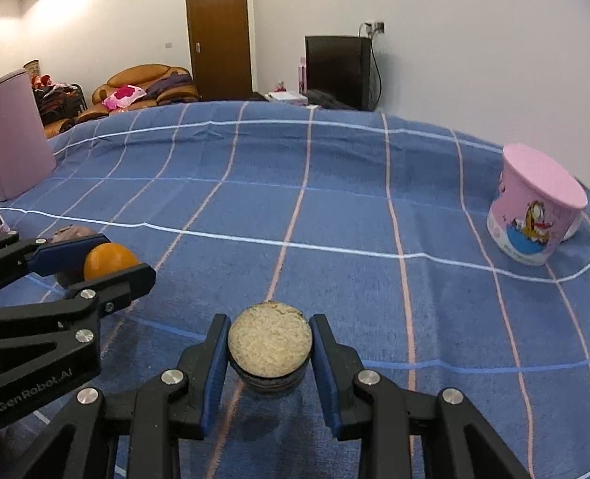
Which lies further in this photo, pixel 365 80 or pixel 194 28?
pixel 194 28

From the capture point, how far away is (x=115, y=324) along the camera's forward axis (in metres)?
0.155

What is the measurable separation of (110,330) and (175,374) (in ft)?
0.381

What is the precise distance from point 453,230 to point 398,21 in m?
1.422

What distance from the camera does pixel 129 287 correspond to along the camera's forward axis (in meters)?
0.123

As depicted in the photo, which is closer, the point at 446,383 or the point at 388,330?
the point at 446,383

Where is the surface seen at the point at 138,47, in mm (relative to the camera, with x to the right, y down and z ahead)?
(-2113, -2760, 2921)

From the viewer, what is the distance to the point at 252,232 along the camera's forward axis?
9.16 inches

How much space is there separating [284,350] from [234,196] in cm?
20.2

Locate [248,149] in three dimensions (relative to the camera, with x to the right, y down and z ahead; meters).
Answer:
(-0.053, -0.106, 0.323)

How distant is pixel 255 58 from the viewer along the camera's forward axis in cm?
367.0

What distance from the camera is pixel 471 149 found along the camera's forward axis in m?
0.281

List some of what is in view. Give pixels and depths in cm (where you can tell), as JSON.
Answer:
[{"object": "round slice", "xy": [269, 342], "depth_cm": 10.3}, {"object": "pink cartoon tub", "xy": [537, 211]}]

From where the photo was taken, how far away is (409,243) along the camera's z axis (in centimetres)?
22.4

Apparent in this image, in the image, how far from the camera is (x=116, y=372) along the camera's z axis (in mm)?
129

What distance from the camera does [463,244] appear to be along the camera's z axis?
0.227 metres

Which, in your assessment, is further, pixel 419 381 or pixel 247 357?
pixel 419 381

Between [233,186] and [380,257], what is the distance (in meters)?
0.168
